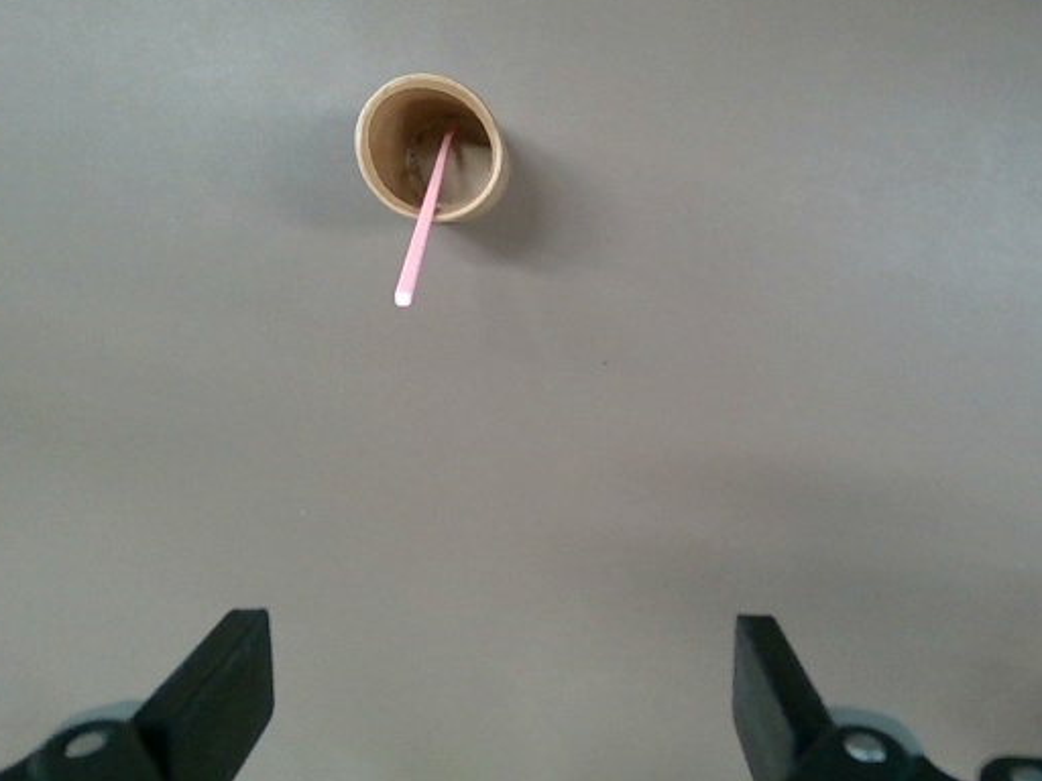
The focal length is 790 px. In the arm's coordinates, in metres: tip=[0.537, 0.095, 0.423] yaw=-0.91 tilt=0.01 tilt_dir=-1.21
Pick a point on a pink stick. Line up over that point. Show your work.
Pink stick: pixel (410, 281)
Where the gripper would land: (535, 358)
Gap right in the image ≈ -0.057 m
Gap up in the image ≈ 0.066 m
Image right, in the arm's axes = (cos(yaw), sin(yaw)) = (cos(-0.91), sin(-0.91)) = (0.614, -0.790)
Image up, in the arm's axes = (-sin(yaw), cos(yaw)) = (0.790, 0.614)
Move = gap right × image right + gap up × image up = -0.057 × (0.614, -0.790) + 0.066 × (0.790, 0.614) = (0.017, 0.086) m
Goal = tip + move = (0.537, 0.095) + (0.017, 0.086) = (0.554, 0.181) m
Distance to move = √(0.017² + 0.086²) = 0.088 m
Lined up before moving (within 0.02 m)? 0.088 ≥ 0.02, so no
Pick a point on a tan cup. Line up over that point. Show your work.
Tan cup: pixel (406, 118)
Where the gripper would land: (535, 358)
Gap right in the image ≈ -0.078 m
Gap up in the image ≈ 0.162 m
Image right, in the arm's axes = (cos(yaw), sin(yaw)) = (cos(-0.91), sin(-0.91)) = (0.614, -0.790)
Image up, in the arm's axes = (-sin(yaw), cos(yaw)) = (0.790, 0.614)
Move = gap right × image right + gap up × image up = -0.078 × (0.614, -0.790) + 0.162 × (0.790, 0.614) = (0.080, 0.161) m
Goal = tip + move = (0.537, 0.095) + (0.080, 0.161) = (0.617, 0.256) m
Distance to move = √(0.080² + 0.161²) = 0.180 m
Lined up before moving (within 0.02 m)? 0.180 ≥ 0.02, so no
